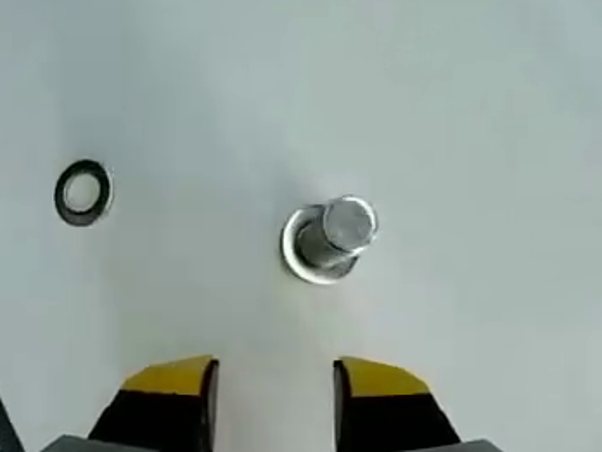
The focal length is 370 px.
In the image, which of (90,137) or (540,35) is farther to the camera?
(540,35)

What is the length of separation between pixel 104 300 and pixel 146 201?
0.181 feet

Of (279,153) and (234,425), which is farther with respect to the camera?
(279,153)

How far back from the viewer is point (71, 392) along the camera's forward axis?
0.489ft

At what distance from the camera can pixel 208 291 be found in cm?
16.9

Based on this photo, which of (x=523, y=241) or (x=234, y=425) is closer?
(x=234, y=425)

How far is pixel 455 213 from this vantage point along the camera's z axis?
7.58 inches

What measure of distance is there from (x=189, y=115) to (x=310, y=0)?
0.115m

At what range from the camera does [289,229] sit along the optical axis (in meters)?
0.177

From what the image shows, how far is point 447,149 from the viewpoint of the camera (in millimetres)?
200

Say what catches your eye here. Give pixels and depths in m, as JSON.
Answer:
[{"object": "washer", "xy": [83, 193], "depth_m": 0.169}, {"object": "stud", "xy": [333, 239], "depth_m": 0.114}]

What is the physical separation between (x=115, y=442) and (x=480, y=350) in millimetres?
184

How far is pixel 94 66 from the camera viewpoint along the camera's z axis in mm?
183

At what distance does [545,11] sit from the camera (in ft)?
0.814

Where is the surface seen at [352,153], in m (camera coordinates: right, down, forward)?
(0.028, -0.038, 0.191)

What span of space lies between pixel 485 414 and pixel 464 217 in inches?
4.59

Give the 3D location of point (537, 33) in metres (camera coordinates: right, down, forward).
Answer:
(0.211, -0.159, 0.237)

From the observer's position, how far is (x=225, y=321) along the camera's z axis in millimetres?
168
